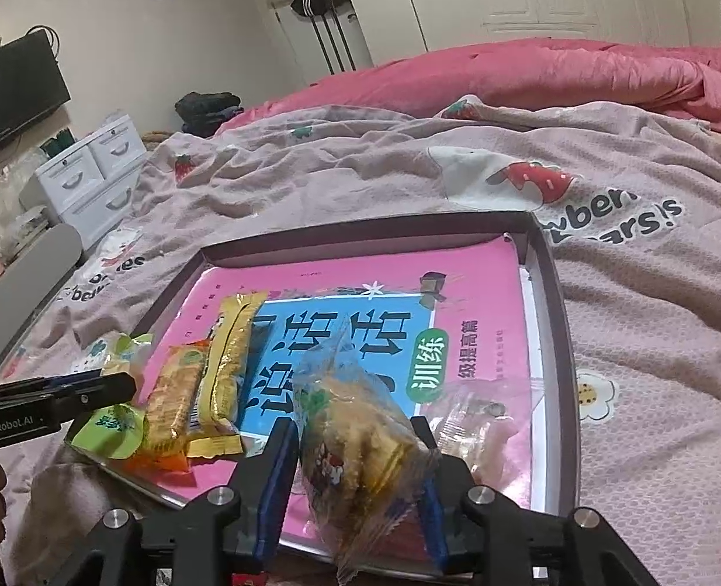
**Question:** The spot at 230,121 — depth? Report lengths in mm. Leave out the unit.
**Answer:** 873

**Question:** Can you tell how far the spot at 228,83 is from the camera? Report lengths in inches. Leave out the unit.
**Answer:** 88.5

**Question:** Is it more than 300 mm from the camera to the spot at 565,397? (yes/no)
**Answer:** No.

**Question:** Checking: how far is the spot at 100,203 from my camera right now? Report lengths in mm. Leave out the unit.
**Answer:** 1162

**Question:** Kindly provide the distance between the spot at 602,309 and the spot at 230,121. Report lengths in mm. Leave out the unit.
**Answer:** 984

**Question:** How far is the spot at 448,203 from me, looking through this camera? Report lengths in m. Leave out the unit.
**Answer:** 0.321

